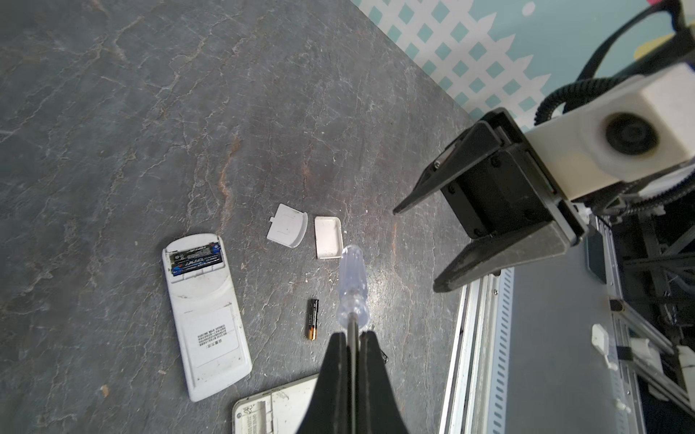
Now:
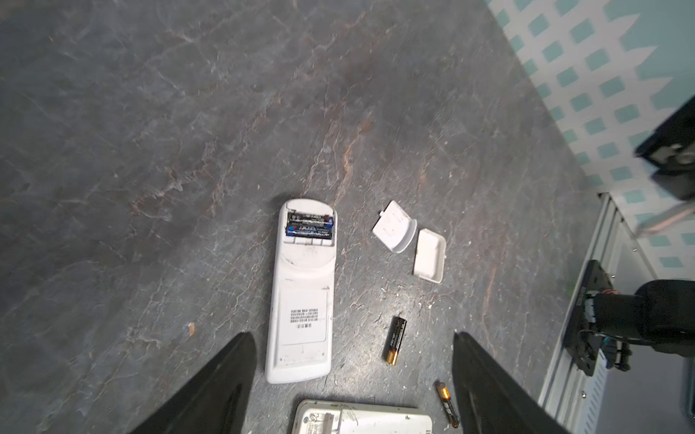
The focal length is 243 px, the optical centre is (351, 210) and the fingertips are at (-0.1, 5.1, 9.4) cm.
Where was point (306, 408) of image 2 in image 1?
[238, 406]
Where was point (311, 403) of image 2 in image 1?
[243, 401]
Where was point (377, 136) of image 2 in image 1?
[250, 152]
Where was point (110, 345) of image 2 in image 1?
out of view
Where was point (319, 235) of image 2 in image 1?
[208, 263]
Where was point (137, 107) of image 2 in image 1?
out of view
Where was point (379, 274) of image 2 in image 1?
[283, 271]
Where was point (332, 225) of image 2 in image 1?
[219, 249]
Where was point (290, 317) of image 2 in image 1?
[198, 342]
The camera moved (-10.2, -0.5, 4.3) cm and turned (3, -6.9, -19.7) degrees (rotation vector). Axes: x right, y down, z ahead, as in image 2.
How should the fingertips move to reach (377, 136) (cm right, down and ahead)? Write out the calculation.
Match in image 1: (250, 152)
Lens distortion: small
With the camera's turn undone = (250, 152) rotated by (-3, 6.9, 19.7) degrees = (305, 143)
Shift in x = 305 - 377 = -72 px
Pixels from centre = 305 - 351 = -46 px
Depth = (focal length · move right - pixels from centre · move ahead) / shift = (243 · (-10.2) - (-46) · 4.3) / (-72) = (-2478.6 - (-197.8)) / (-72) = -2280.8 / (-72) = 31.7 cm
Right of the camera ≈ 3.3 cm
Down from the camera ≈ -8.9 cm
Offset = (right, down, depth) - fingertips = (3.3, -8.9, 31.7) - (-0.1, 5.1, 9.4) = (3.4, -14.0, 22.3) cm
Would the fingertips close on that exact spot? no
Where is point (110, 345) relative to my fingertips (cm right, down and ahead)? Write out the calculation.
Match in image 1: out of view, so can't triangulate
Depth ≈ 16.8 cm
Right of the camera ≈ -16.7 cm
Down from the camera ≈ 8.8 cm
Offset = (right, down, depth) - fingertips = (-16.7, 8.8, 16.8) - (-0.1, 5.1, 9.4) = (-16.6, 3.7, 7.4) cm
Would the fingertips close on that exact spot? no
